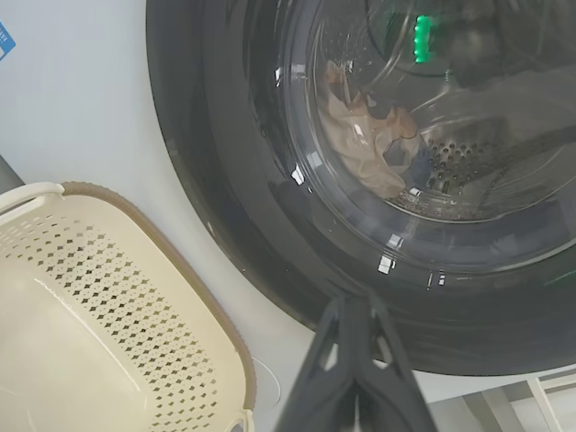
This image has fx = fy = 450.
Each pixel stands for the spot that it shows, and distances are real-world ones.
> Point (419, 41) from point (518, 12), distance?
7.5 cm.
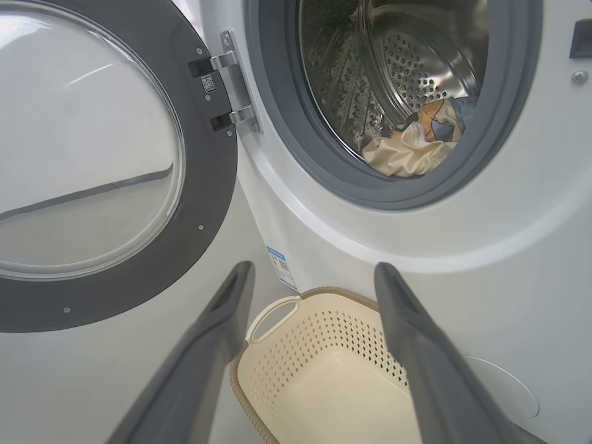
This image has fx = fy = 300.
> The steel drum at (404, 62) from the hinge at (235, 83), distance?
38.4 cm.
